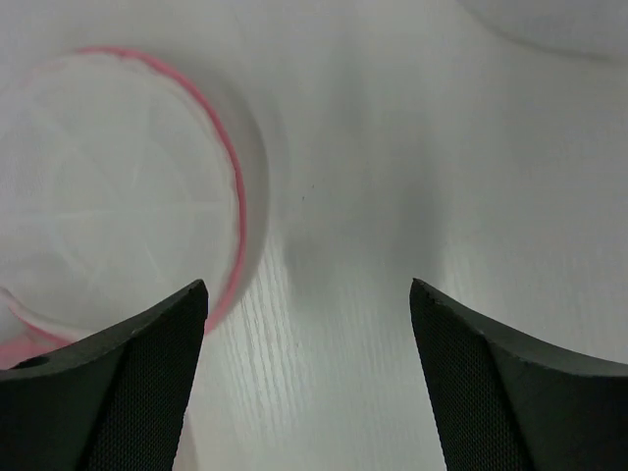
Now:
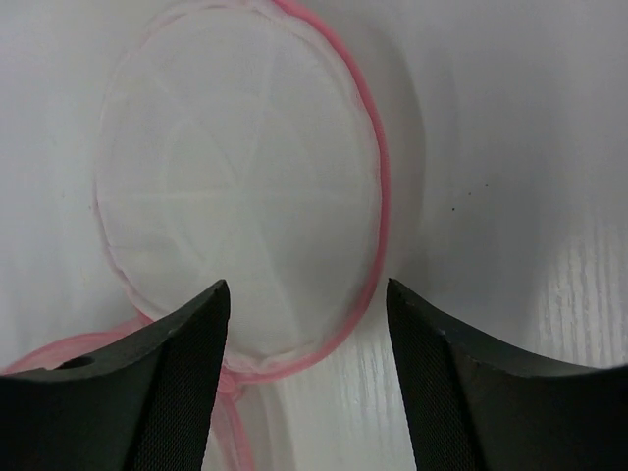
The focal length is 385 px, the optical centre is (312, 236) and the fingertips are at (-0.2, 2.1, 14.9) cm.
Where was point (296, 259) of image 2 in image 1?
[178, 259]
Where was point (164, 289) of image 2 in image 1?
[53, 301]
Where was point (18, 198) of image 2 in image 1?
out of view
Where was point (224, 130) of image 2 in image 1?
[108, 157]
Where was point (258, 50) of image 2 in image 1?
[137, 96]
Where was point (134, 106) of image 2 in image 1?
[18, 134]
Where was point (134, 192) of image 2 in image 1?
[18, 214]
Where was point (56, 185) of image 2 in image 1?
out of view
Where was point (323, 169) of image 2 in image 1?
[194, 186]
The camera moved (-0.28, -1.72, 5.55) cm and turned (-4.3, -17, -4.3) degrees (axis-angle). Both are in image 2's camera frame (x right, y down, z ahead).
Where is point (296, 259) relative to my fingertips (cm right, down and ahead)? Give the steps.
Match in image 1: (178, 259)
Lens distortion: small
Without the rotation = (178, 259) rotated by (4.3, 17, 4.3) degrees = (297, 224)
Parallax in y = 224 - 259 = -35 px
Pixels from centre = 224 - 236 = -12 px
Depth = (focal length × move down - pixels from centre × move ahead) / parallax = (385 × (-1.72) - (-12) × 5.55) / (-35) = (-662.2 - (-66.6)) / (-35) = -595.6 / (-35) = 17.0 cm
Right of the camera = (x - centre x) × depth / focal length = (296 - 312) × 17.0 / 385 = -0.7 cm
Down from the camera = (y - centre y) × depth / focal length = (259 - 236) × 17.0 / 385 = 1.0 cm
Offset = (right, down, depth) - fingertips = (-0.7, 1.0, 17.0) - (-0.2, 2.1, 14.9) = (-0.5, -1.1, 2.1) cm
Between the fingers? no
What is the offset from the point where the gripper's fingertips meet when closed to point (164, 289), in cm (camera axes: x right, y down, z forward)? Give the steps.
Match in image 1: (53, 301)
Lens distortion: small
Without the rotation = (53, 301) rotated by (4.3, 17, 4.3) degrees = (194, 252)
Parallax in y = 252 - 289 = -37 px
Pixels from centre = 252 - 236 = 16 px
Depth = (focal length × move down - pixels from centre × move ahead) / parallax = (385 × (-1.72) - 16 × 5.55) / (-37) = (-662.2 - 88.8) / (-37) = -751 / (-37) = 20.3 cm
Right of the camera = (x - centre x) × depth / focal length = (164 - 312) × 20.3 / 385 = -7.8 cm
Down from the camera = (y - centre y) × depth / focal length = (289 - 236) × 20.3 / 385 = 2.8 cm
Offset = (right, down, depth) - fingertips = (-7.8, 2.8, 20.3) - (-0.2, 2.1, 14.9) = (-7.6, 0.7, 5.4) cm
Between the fingers? no
